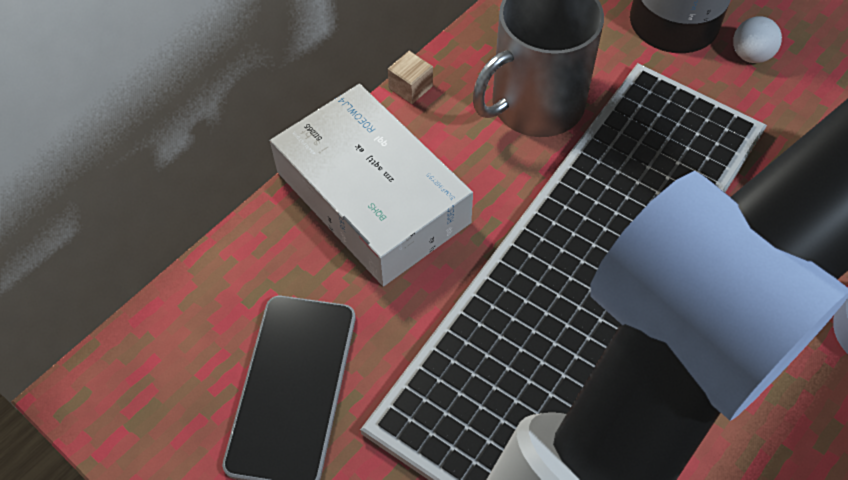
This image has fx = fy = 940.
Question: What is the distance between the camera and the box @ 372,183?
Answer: 30.3 inches

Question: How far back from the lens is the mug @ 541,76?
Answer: 30.9 inches

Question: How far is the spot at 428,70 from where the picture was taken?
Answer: 33.8 inches

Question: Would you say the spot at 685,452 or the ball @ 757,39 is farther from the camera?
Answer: the ball @ 757,39

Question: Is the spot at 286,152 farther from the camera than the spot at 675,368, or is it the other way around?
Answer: the spot at 286,152

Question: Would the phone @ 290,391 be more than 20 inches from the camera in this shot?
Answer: yes

